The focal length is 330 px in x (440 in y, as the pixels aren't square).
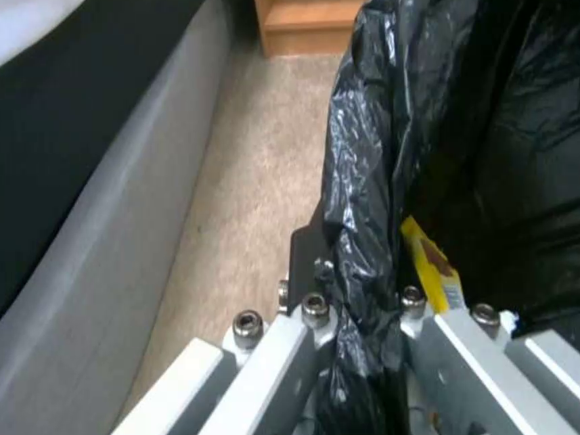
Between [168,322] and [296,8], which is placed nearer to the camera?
[168,322]

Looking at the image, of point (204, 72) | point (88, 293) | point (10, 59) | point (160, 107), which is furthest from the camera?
point (204, 72)

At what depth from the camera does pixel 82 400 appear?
0.381 metres

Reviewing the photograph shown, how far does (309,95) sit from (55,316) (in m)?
0.572

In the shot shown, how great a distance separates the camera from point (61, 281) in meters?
0.349

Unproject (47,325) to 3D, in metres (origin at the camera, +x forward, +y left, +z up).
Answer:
(0.331, 0.247, -0.082)

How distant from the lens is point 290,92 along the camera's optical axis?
759mm

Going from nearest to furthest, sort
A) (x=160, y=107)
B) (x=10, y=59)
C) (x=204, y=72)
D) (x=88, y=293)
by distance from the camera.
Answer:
(x=10, y=59) → (x=88, y=293) → (x=160, y=107) → (x=204, y=72)

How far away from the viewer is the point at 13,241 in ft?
1.056

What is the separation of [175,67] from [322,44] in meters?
0.399

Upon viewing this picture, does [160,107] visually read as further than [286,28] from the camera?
No

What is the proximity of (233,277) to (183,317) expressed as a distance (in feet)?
0.290

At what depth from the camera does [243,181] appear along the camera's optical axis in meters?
0.633

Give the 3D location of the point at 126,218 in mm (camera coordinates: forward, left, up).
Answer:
(430, 215, -1)

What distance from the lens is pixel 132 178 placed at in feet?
1.434

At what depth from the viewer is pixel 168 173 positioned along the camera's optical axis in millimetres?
531

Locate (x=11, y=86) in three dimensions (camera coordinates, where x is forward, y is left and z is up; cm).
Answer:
(29.8, 25.2, 8.9)

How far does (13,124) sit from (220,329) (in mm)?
302

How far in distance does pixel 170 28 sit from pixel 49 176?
0.853 ft

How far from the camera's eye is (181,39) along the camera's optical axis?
562mm

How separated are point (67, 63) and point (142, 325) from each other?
276mm

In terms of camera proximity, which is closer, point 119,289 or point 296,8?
point 119,289

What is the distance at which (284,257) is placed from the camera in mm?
533
